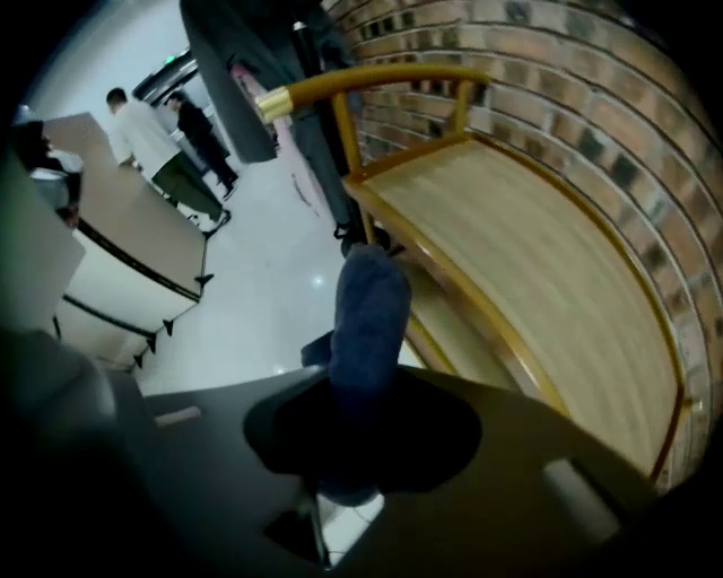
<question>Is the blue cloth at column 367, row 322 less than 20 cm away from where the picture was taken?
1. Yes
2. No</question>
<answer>1.</answer>
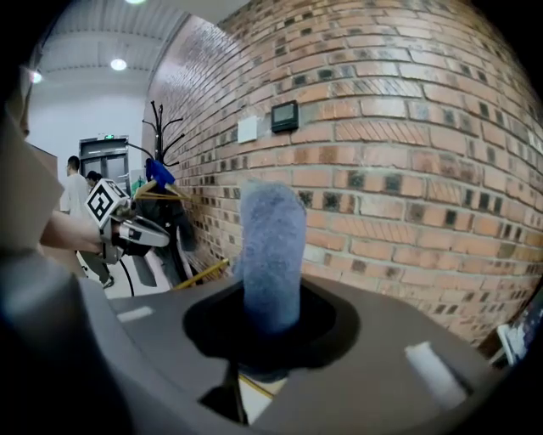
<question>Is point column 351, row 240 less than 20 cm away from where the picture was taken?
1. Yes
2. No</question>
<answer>2.</answer>
